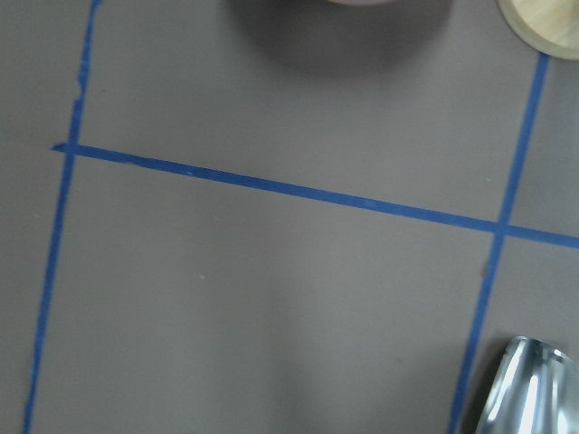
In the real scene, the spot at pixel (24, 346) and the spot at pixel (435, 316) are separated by 39.0 cm, point to point.
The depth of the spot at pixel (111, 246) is 39.0 cm.
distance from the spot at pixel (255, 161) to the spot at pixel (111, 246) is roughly 15.6 cm
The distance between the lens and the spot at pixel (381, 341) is 39.0 cm.
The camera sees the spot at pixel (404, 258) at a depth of 38.3 cm.
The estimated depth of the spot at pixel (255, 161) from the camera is 38.1 cm.
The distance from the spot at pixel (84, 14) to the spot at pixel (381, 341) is 40.3 cm.
